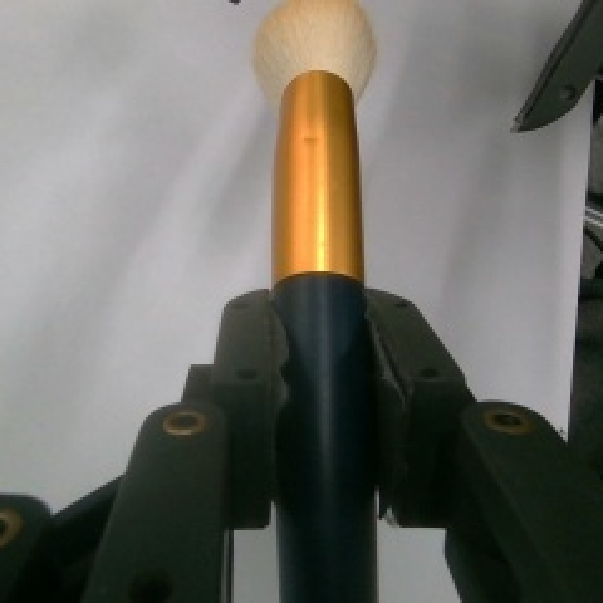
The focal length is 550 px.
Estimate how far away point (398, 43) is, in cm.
28.1
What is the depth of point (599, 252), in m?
1.343
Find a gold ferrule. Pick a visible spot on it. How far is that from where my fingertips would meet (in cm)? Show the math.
Where the fingertips would meet: pixel (311, 338), depth ≈ 11.4 cm
Gold ferrule: pixel (317, 232), depth ≈ 8.5 cm
Forward = object depth − fingertip depth = 8.5 − 11.4 = -2.9 cm
Right of the fingertips ≈ -0.1 cm
Down from the fingertips ≈ -1.8 cm
Distance = √(forward² + right² + down²) = √((-2.9)² + (-0.1)² + (-1.8)²) = 3.4 cm
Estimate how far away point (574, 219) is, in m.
0.247
